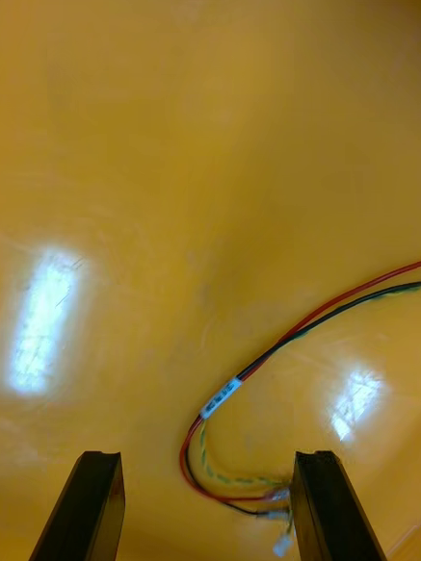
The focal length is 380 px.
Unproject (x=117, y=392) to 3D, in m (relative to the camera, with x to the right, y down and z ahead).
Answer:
(-0.041, 0.049, 0.165)

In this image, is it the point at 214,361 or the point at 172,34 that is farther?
the point at 214,361

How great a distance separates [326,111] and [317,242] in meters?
0.05

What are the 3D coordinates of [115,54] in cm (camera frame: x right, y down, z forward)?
(-3.1, -7.3, 12.0)

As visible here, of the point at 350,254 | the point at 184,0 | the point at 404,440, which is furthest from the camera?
the point at 404,440

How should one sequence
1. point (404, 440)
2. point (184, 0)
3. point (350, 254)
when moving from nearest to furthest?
1. point (184, 0)
2. point (350, 254)
3. point (404, 440)

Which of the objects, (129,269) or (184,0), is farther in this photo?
(129,269)

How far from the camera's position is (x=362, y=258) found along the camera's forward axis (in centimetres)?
14.5

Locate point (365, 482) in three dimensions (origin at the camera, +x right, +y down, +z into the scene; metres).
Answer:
(0.076, 0.099, 0.184)

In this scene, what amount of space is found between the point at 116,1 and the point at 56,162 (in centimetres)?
5.4

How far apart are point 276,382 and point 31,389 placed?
0.11 meters

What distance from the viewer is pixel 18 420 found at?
171 millimetres

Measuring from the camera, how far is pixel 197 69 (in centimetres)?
12.2

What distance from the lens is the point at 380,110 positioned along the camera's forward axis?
127mm

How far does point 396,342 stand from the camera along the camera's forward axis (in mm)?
157

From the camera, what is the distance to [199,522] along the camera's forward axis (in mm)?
193

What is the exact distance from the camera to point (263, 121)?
0.13 m

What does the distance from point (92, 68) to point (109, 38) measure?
0.01 m

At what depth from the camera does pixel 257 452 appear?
177 millimetres

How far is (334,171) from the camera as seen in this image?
0.438 ft

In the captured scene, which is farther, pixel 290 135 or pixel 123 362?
pixel 123 362

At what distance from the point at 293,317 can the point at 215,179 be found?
0.205ft

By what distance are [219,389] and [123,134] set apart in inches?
4.28
